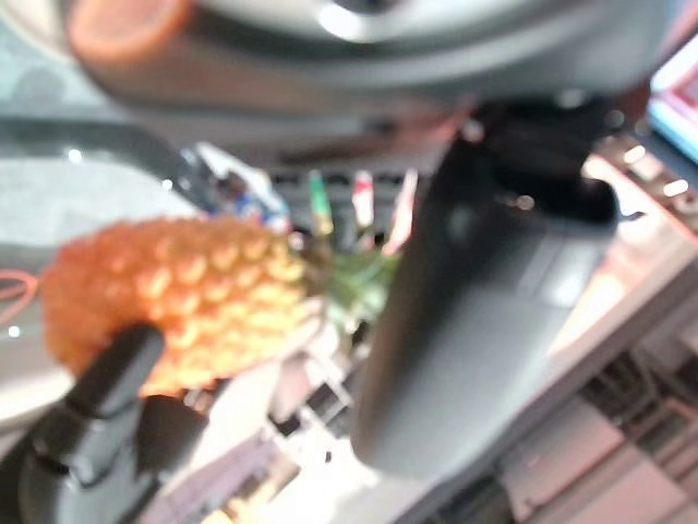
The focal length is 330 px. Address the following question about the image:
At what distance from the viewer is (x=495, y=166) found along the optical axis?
56 mm

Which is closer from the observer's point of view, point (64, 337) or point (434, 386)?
point (434, 386)

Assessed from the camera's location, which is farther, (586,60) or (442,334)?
(442,334)

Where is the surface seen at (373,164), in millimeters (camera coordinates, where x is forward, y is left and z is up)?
(76, -2, 26)

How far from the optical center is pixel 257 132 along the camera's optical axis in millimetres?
64

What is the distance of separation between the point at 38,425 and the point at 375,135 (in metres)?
0.171

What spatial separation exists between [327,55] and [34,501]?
19.2 cm

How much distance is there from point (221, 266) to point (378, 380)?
0.139 meters

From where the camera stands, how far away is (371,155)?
7.2 centimetres

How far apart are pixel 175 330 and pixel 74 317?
4.4cm

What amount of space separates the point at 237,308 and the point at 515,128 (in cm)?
17.3

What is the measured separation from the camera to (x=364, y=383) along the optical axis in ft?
0.295

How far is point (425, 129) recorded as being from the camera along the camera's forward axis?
6.3 centimetres

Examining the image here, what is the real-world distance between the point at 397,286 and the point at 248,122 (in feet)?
0.146

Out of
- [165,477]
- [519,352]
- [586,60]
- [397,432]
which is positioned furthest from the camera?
[165,477]

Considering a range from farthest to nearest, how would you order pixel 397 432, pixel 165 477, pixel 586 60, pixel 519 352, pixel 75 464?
pixel 165 477, pixel 75 464, pixel 397 432, pixel 519 352, pixel 586 60

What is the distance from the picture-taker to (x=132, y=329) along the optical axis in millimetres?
153

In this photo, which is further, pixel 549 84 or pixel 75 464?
pixel 75 464

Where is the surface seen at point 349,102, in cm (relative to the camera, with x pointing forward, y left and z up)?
(5.4, 0.3, 2.9)

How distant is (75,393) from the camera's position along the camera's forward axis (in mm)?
130

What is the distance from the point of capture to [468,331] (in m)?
0.065

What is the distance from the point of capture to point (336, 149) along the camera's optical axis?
0.070m

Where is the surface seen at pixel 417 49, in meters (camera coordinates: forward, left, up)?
(0.047, -0.007, 0.032)
